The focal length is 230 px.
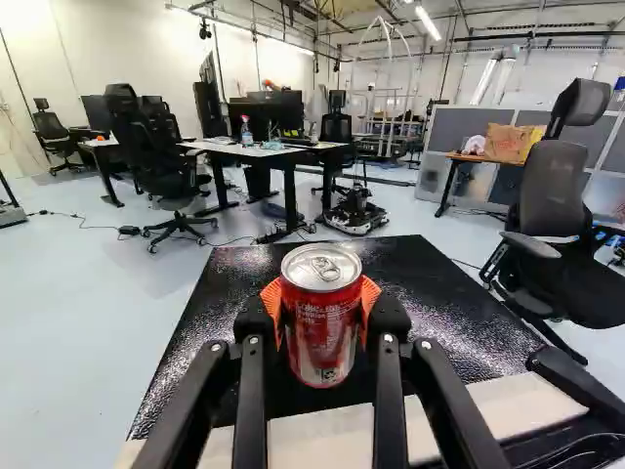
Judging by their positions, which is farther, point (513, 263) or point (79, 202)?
point (79, 202)

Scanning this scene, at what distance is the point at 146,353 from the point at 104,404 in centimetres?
24.4

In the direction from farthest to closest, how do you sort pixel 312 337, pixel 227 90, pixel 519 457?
pixel 227 90 > pixel 519 457 > pixel 312 337

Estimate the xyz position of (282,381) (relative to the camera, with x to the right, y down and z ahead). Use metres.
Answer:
(-0.042, 0.141, 0.241)

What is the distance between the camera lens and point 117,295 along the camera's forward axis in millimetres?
1468

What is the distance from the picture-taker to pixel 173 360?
0.254 meters

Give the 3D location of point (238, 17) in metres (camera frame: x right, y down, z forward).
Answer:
(-1.865, -5.053, 5.008)

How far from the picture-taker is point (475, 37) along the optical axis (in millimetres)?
5527

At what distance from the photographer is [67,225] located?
7.729 ft

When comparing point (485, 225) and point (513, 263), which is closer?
point (513, 263)

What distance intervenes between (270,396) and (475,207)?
11.824 feet

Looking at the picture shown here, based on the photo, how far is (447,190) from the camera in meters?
2.894

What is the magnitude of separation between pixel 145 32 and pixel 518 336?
22.017 ft

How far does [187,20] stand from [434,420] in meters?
6.948

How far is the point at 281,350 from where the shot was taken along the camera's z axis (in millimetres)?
273

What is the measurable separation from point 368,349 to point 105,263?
93.29 inches

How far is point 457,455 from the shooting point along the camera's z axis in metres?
0.084

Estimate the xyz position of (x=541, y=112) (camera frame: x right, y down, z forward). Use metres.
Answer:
(2.301, -1.401, 2.385)

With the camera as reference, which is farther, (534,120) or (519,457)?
(534,120)

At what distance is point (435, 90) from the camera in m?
6.317

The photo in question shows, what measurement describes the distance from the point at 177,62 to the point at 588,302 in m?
6.883

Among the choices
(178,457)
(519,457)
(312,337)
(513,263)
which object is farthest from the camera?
(513,263)

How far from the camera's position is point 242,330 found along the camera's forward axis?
132mm
